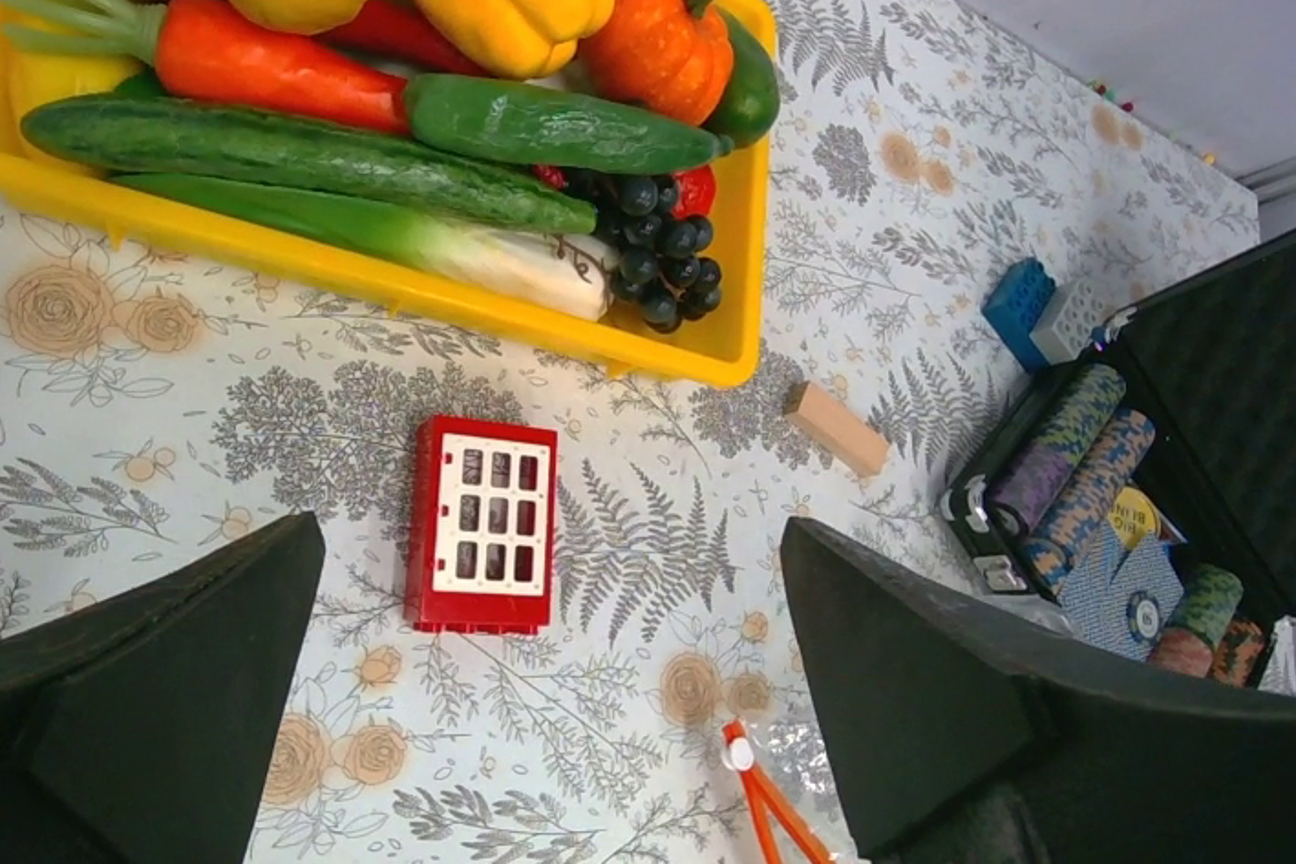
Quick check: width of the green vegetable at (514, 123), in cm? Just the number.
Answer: 3
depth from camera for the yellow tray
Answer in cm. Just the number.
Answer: 43
